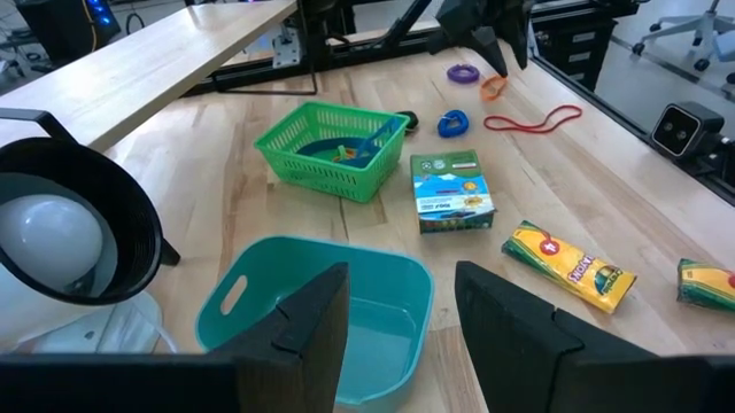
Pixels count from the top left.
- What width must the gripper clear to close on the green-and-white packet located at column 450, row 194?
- 72 millimeters
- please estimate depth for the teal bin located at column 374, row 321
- 299 millimeters
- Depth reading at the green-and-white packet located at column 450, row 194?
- 362 millimeters
